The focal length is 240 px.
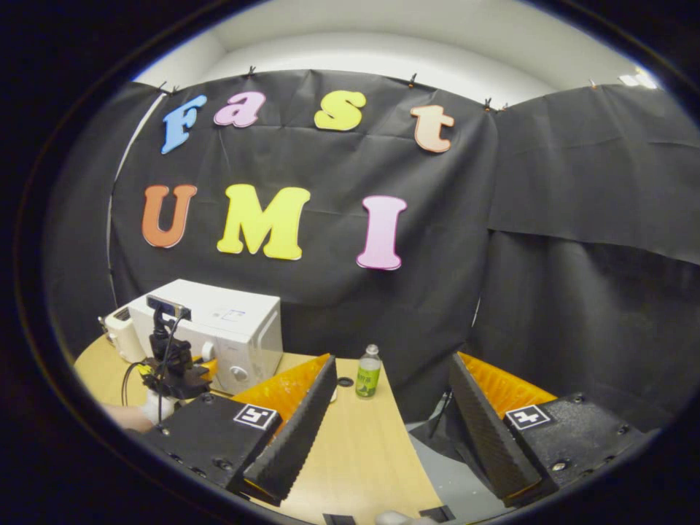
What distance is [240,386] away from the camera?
1.562 feet

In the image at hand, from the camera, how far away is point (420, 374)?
992 millimetres

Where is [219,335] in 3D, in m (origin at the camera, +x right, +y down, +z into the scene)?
(-0.308, 0.184, 0.454)

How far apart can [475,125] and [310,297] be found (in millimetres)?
1135

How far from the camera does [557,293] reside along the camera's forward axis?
0.49 metres

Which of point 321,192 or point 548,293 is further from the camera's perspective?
point 321,192

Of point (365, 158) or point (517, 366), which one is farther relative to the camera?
point (365, 158)

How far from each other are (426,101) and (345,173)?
1.875ft

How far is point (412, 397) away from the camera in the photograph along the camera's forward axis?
3.291ft

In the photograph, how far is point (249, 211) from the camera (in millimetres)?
860

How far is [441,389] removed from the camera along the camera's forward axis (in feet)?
3.27

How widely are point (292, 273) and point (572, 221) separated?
1.01 meters

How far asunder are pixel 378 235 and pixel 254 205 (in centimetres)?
51.7

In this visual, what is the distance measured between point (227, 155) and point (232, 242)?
42.0 centimetres

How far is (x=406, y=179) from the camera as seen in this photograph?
0.86m

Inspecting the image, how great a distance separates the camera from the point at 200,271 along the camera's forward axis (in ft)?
2.82

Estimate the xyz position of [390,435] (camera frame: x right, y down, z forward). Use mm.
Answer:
(78, 494, 426)

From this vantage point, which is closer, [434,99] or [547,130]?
[547,130]

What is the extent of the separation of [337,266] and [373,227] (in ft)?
0.73

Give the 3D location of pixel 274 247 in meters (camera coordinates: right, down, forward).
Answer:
(-0.302, -0.068, 0.895)

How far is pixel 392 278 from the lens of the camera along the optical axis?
2.991ft
